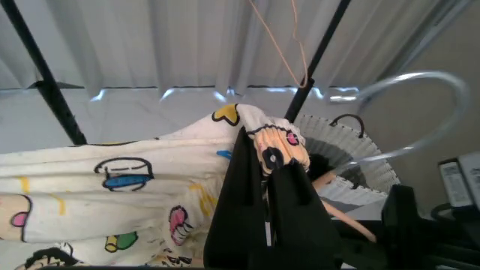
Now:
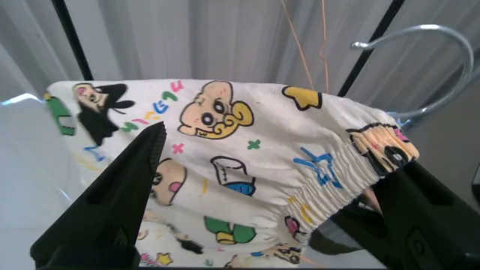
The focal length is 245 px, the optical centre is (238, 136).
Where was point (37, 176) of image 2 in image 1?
out of view
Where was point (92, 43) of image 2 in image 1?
[40, 37]
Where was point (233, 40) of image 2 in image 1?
[196, 24]
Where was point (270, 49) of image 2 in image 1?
[234, 30]
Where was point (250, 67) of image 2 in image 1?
[216, 50]
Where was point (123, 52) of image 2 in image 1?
[78, 45]
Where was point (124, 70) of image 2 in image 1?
[81, 65]
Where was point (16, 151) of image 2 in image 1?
out of view
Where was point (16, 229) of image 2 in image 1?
out of view
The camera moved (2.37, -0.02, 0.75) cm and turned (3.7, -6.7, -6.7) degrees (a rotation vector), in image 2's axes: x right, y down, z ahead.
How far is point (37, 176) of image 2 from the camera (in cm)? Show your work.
In image 1: out of view, so can't triangulate
Depth ≈ 119.7 cm
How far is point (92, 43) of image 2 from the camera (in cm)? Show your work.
In image 1: (40, 37)
Lens distortion: small
Without the rotation = (40, 37) rotated by (-3.7, 6.7, 6.7) degrees = (98, 43)
Disparity in x = 98 - 92 = 6 px, too small to triangulate
Depth ≈ 133.9 cm
